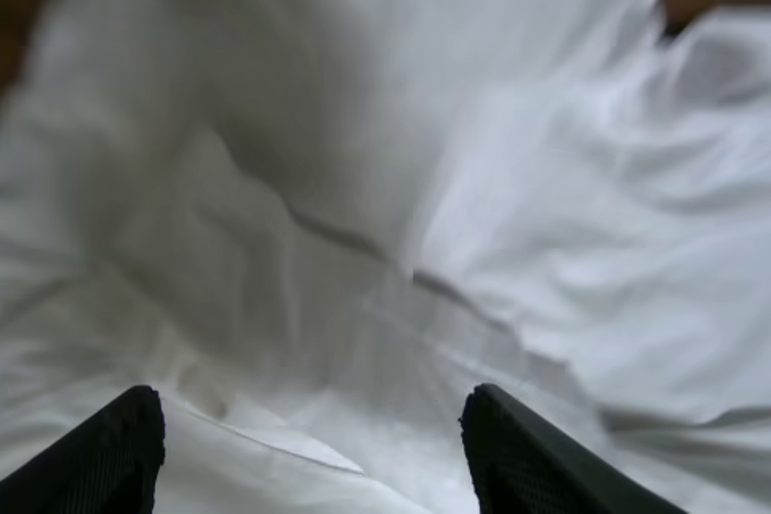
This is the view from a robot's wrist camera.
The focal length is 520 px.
Ignoring sideways offset, the white cloth at (309,124) is ahead of the fingertips along the approach axis by 94 millimetres.
Relative to where the gripper currently aims, the white cloth at (309,124) lies 1 millimetre left and 30 millimetres up.
